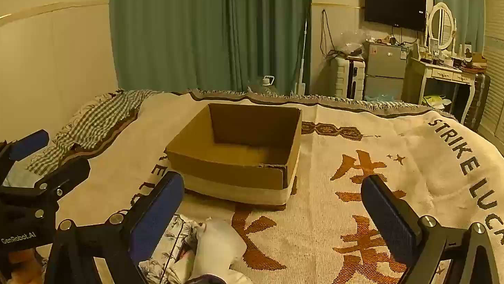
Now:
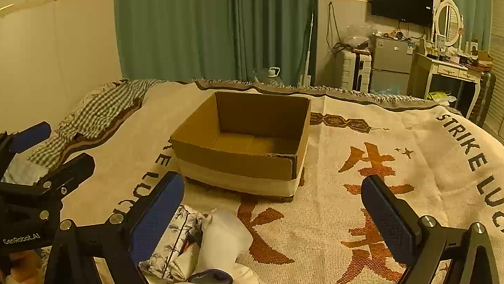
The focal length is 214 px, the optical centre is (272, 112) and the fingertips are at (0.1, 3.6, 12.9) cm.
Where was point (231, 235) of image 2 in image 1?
[225, 243]
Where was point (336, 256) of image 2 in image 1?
[327, 262]
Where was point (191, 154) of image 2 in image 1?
[186, 165]
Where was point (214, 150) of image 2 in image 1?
[207, 161]
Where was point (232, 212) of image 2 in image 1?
[226, 221]
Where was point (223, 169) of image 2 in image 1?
[217, 180]
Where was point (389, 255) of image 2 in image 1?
[381, 259]
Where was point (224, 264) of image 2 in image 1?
[218, 270]
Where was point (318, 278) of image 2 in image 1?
out of view
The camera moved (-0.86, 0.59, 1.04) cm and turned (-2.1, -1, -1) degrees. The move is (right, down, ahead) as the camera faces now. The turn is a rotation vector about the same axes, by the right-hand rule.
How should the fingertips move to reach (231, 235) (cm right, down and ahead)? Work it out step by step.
In image 1: (225, 243)
Lens distortion: too large to triangulate
Estimated depth ≈ 22.1 cm
Right of the camera ≈ -4.9 cm
Down from the camera ≈ 14.8 cm
Offset = (right, down, depth) - fingertips = (-4.9, 14.8, 22.1) - (0.1, 3.6, 12.9) = (-5.0, 11.2, 9.2) cm
Would the fingertips close on that exact spot? no
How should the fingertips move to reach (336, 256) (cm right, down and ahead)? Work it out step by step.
In image 1: (327, 262)
Lens distortion: too large to triangulate
Estimated depth ≈ 22.6 cm
Right of the camera ≈ 8.5 cm
Down from the camera ≈ 19.0 cm
Offset = (right, down, depth) - fingertips = (8.5, 19.0, 22.6) - (0.1, 3.6, 12.9) = (8.4, 15.4, 9.7) cm
Would the fingertips close on that exact spot? no
